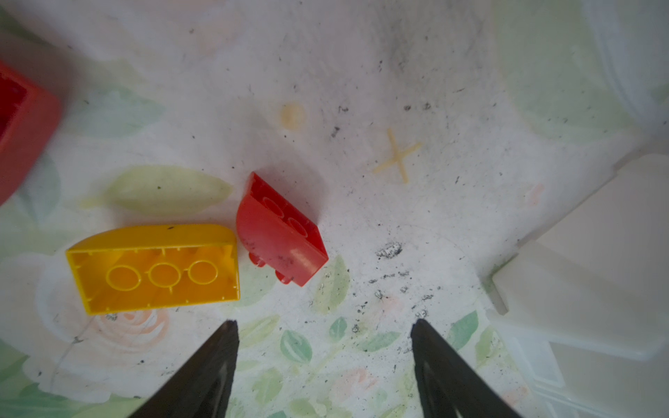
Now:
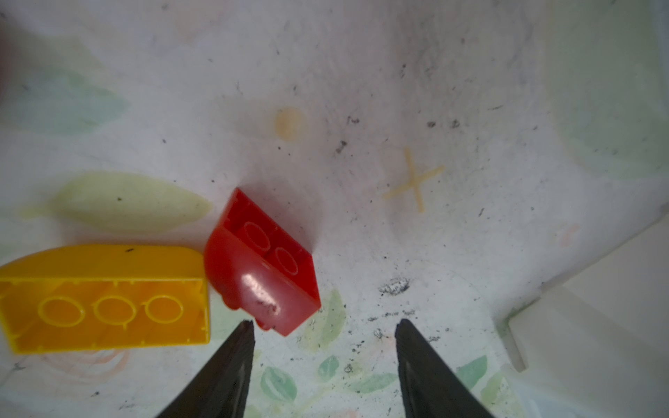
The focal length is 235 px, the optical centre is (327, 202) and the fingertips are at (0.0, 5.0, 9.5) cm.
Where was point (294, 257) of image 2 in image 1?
[303, 226]
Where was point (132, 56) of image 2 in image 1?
[168, 71]
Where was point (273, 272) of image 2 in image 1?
[290, 232]
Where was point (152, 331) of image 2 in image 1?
[194, 291]
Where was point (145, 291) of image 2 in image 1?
[187, 257]
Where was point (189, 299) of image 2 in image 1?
[222, 263]
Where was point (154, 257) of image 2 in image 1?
[192, 231]
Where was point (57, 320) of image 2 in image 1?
[120, 285]
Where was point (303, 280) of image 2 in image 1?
[314, 241]
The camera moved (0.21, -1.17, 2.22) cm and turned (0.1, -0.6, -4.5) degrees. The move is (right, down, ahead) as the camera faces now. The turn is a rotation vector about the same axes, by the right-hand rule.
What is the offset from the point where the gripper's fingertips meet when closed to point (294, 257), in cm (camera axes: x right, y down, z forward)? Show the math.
Match in image 1: (303, 226)
Lens distortion: small
With the camera's turn undone = (303, 226) rotated by (-0.1, 0.6, 4.5) degrees = (304, 225)
Shift in y = 225 - 257 = -32 px
Pixels from centre = 225 - 202 = 23 px
Depth = (focal length * move down - pixels from centre * move ahead) / shift = (235 * (-1.17) - 23 * 2.22) / (-32) = (-274.95 - 51.06) / (-32) = -326.01 / (-32) = 10.2 cm
Right of the camera ~ -1.4 cm
Down from the camera ~ 2.2 cm
From the fingertips = (right, down, depth) - fingertips = (-1.4, 2.2, 10.2) - (0.0, 5.0, 9.5) = (-1.4, -2.8, 0.7) cm
Between the fingers? no
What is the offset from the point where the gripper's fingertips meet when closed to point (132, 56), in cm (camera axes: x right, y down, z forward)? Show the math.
Match in image 1: (168, 71)
Lens distortion: small
With the camera's turn undone = (168, 71) rotated by (-0.1, 0.6, 4.5) degrees = (182, 61)
Shift in x = 182 - 132 = 50 px
Pixels from centre = 182 - 327 = -145 px
Depth = (focal length * move right - pixels from centre * move ahead) / shift = (235 * 0.21 - (-145) * 2.22) / 50 = (49.35 - (-321.9)) / 50 = 371.25 / 50 = 7.4 cm
Right of the camera ~ -6.1 cm
Down from the camera ~ -4.3 cm
From the fingertips = (right, down, depth) - fingertips = (-6.1, -4.3, 7.4) - (0.0, 5.0, 9.5) = (-6.1, -9.3, -2.1) cm
Between the fingers? no
